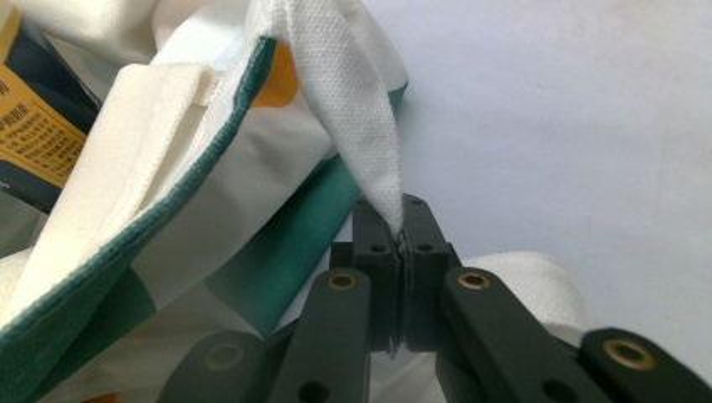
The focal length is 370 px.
(1) At what distance from the camera does the surface at (101, 279) appear?
Solution: 6.9 cm
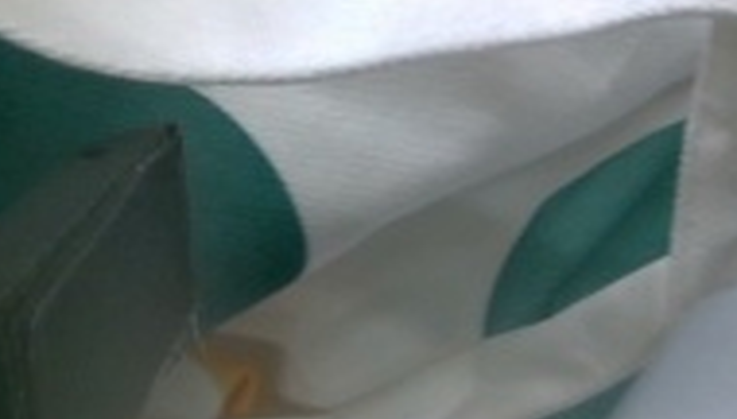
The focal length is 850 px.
(2) At what distance from the camera does the surface at (711, 203) appear?
Solution: 13.8 cm
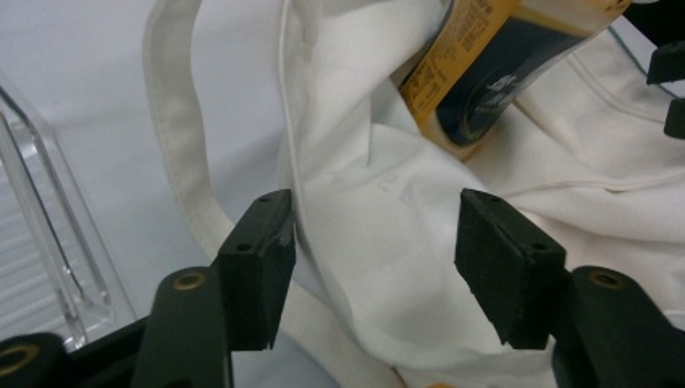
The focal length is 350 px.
(3) At what distance from the camera does the surface at (653, 196) appear?
Solution: 17.3 cm
